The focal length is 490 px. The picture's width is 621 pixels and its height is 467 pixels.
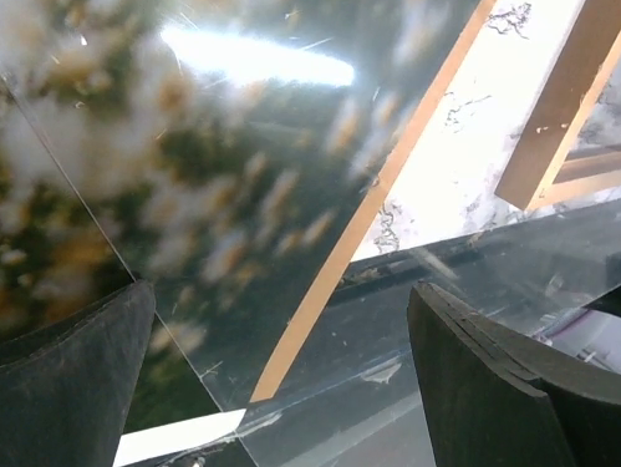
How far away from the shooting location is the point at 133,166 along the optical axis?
0.125 metres

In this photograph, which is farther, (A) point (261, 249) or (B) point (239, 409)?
(B) point (239, 409)

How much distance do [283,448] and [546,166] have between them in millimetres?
212

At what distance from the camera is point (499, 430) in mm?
83

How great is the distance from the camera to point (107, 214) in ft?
0.420

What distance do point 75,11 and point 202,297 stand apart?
0.322 feet

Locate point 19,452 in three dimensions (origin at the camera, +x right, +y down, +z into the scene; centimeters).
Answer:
(-4.7, 3.5, 7.7)

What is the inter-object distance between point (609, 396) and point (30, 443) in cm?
8.9

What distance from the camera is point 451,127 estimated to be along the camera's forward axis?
0.690 feet

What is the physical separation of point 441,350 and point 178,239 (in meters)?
0.082

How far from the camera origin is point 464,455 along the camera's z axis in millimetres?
100

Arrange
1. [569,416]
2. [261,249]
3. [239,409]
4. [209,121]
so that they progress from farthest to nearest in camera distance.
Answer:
[239,409] > [261,249] > [209,121] > [569,416]

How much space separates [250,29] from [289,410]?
200 millimetres

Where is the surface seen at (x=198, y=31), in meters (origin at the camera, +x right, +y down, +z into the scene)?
(-0.027, -0.048, 0.115)

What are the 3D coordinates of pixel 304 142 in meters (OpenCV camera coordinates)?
(-0.002, -0.029, 0.156)

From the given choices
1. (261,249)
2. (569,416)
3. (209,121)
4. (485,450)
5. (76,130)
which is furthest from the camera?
(261,249)

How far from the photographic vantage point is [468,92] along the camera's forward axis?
0.669 feet

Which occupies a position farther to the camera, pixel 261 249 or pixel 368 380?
pixel 368 380

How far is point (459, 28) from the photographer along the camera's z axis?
0.173 meters

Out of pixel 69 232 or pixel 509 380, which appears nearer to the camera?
pixel 509 380

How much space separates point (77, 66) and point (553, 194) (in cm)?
24.9

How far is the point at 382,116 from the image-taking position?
17.2 cm

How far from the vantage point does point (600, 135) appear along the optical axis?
32.1 centimetres
